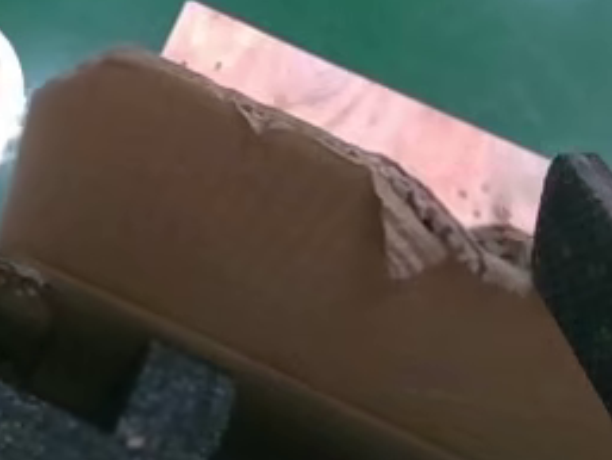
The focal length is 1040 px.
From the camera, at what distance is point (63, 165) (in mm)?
324

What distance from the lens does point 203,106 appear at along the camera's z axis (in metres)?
0.293

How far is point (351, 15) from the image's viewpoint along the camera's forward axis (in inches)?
19.78

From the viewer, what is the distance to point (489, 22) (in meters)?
0.527

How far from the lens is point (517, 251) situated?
32.4cm

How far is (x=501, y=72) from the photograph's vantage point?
1.703 ft

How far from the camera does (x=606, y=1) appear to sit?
556 millimetres

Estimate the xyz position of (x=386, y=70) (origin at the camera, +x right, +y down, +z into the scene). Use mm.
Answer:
(37, -76, 499)

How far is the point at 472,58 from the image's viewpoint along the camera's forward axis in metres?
0.517

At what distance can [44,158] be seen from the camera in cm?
32.3
